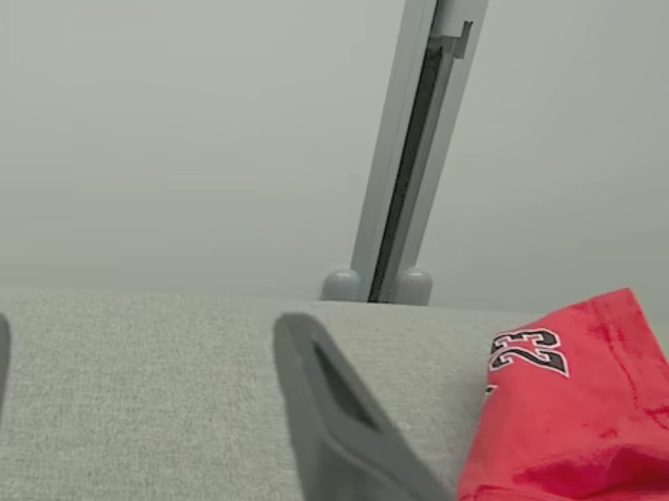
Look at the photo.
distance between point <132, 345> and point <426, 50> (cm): 53.6
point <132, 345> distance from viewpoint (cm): 36.3
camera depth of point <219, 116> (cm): 74.2
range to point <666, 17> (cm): 81.2
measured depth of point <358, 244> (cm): 83.7
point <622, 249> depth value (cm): 91.9
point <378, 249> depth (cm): 85.5
